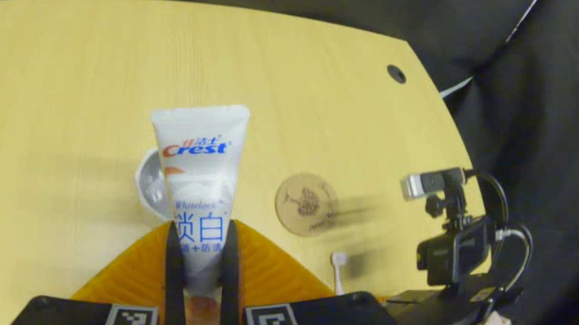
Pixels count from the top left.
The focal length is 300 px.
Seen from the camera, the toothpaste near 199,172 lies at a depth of 0.114 m.
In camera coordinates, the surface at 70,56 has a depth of 0.340 m.
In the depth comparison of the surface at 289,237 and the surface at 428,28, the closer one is the surface at 289,237.
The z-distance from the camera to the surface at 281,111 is 0.485 m.
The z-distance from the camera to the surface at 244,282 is 0.100 m.
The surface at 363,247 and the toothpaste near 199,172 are 0.414 m apart.
